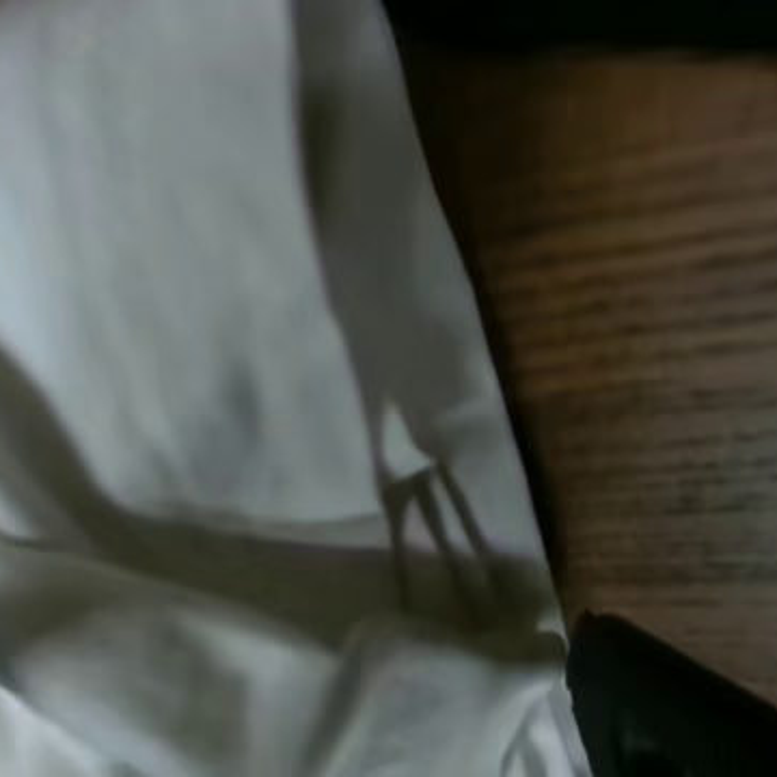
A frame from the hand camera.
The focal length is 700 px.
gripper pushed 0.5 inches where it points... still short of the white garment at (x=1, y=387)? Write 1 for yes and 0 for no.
1
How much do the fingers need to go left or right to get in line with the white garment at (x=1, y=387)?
5 centimetres left
